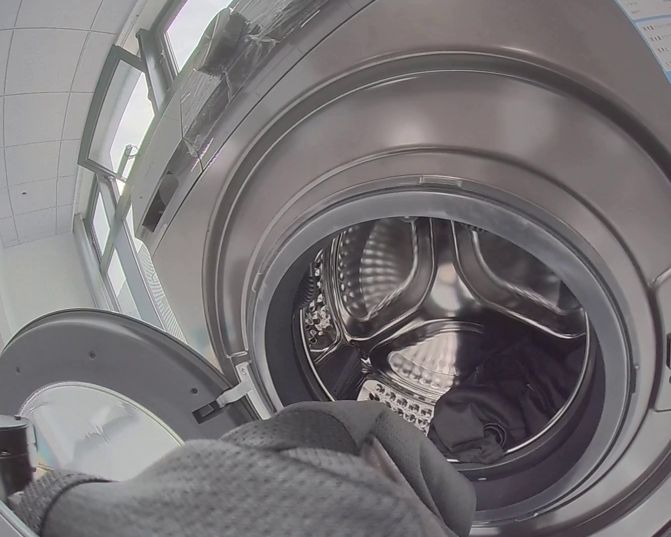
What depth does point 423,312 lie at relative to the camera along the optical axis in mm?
451

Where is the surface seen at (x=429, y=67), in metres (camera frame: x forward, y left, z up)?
(0.117, -0.050, 0.109)

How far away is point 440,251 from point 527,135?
31.1 cm

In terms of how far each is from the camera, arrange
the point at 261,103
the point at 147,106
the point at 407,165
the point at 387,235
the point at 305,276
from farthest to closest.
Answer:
the point at 147,106, the point at 387,235, the point at 305,276, the point at 261,103, the point at 407,165

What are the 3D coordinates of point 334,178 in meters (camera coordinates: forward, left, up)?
(0.169, 0.001, 0.059)

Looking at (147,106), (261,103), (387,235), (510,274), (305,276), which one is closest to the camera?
(261,103)

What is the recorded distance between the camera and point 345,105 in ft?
0.484

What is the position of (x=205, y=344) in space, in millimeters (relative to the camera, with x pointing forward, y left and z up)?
(309, 170, -96)

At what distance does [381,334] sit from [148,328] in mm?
408

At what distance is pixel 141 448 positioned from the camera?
0.203m

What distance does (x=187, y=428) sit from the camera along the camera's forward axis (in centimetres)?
23.0

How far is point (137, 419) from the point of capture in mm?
214

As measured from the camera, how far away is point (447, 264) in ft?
1.322

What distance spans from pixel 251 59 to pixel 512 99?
0.175 metres

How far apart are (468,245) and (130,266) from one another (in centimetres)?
264.7

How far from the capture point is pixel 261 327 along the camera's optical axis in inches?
9.26

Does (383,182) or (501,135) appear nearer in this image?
(501,135)

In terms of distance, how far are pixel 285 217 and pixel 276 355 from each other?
138mm

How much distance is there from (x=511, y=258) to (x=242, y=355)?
0.409 meters

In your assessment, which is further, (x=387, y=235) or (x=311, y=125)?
(x=387, y=235)

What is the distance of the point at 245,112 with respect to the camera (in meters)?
0.181

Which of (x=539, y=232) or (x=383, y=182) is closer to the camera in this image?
(x=539, y=232)

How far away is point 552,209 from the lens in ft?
0.354
